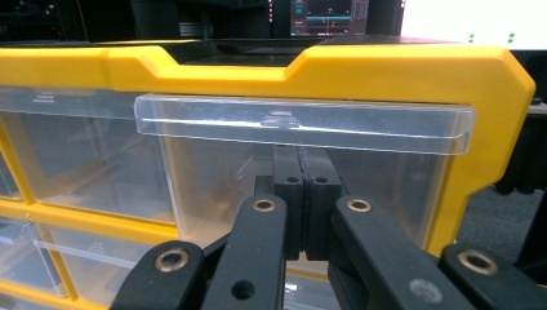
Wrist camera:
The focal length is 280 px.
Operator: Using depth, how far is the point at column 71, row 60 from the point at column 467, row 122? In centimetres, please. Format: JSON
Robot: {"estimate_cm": 15.8}
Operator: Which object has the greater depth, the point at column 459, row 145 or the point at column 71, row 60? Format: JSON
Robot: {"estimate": "point at column 71, row 60"}
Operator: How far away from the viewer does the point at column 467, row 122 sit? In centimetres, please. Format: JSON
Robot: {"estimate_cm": 8.7}
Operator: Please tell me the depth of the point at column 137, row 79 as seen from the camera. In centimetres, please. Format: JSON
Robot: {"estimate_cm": 11.6}
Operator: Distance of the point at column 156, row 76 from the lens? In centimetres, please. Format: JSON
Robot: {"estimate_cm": 11.3}
